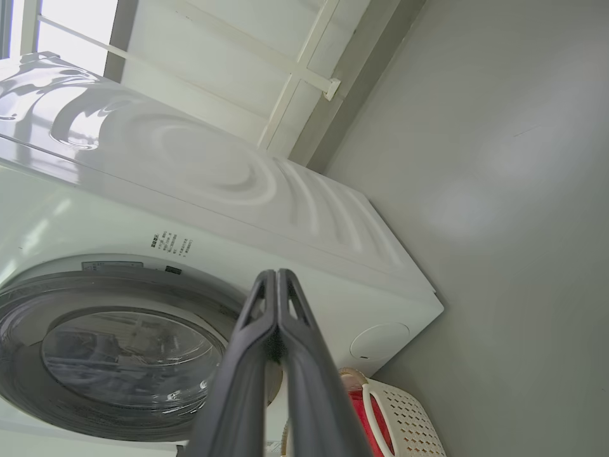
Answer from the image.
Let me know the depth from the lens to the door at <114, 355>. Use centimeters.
53.9

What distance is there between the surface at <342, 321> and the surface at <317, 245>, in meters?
0.134

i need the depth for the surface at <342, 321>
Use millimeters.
517

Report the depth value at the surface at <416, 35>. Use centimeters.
96.6

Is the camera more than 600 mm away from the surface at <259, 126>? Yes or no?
yes

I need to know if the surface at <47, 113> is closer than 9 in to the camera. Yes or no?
no

